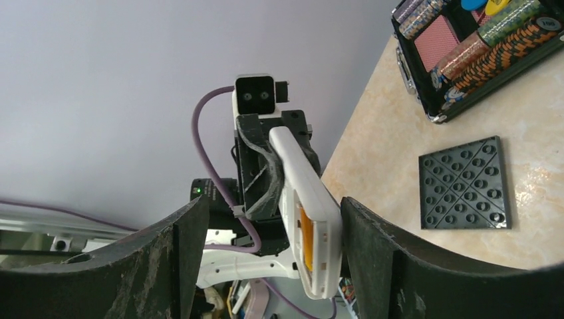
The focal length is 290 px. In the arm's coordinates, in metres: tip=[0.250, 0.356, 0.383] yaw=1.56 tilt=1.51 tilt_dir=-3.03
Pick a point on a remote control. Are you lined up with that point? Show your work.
Remote control: pixel (300, 183)
Where the gripper would land if lowered straight down: (294, 205)
Offset right in the image ≈ 0.011 m
Offset up in the image ≈ 0.008 m
Image right, in the arm's axes = (cos(yaw), sin(yaw)) = (cos(1.56), sin(1.56)) = (0.011, 1.000)
Image up, in the arm's axes = (-sin(yaw), cos(yaw)) = (-1.000, 0.011)
Move = offset right · image right + offset up · image up = 0.011 · (0.011, 1.000) + 0.008 · (-1.000, 0.011) = (-0.008, 0.011) m
Goal = tip + move = (0.250, 0.356) + (-0.008, 0.011) = (0.242, 0.367) m
Distance to move = √((-0.008)² + 0.011²) = 0.014 m
Lined up (within 0.02 m)? 0.014 < 0.02, so yes
